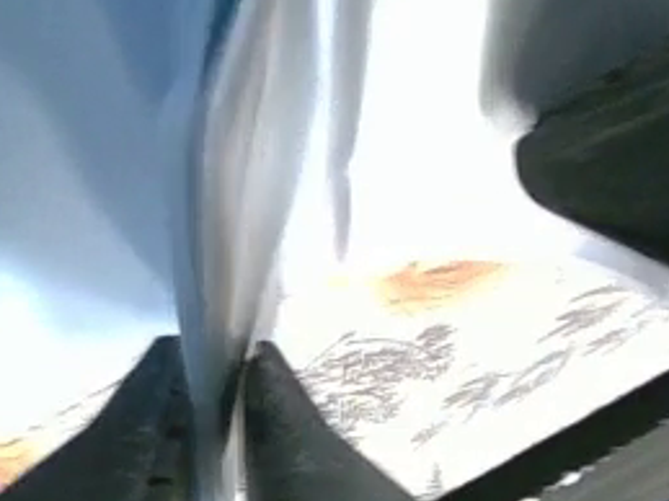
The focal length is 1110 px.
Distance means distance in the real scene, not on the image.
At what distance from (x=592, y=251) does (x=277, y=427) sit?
0.492 ft

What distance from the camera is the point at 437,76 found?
6.87 inches

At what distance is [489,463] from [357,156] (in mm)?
154

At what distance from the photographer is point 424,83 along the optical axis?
0.572 feet

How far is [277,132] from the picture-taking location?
6.33 inches

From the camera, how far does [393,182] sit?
0.619 ft

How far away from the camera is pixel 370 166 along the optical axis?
0.18 metres

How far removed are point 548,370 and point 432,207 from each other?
98mm

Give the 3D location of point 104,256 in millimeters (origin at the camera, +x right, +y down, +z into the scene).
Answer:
(-36, 1, 171)

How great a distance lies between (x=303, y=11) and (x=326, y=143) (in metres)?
0.03

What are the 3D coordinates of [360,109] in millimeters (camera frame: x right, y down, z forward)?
(3, -22, 172)

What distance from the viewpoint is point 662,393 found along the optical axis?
33.0cm

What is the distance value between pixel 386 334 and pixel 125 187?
0.286ft

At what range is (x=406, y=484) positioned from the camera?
94mm

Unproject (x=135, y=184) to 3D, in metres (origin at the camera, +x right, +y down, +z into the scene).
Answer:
(-0.030, -0.010, 0.162)

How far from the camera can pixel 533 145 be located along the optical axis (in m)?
0.17

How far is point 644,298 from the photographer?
0.912 ft
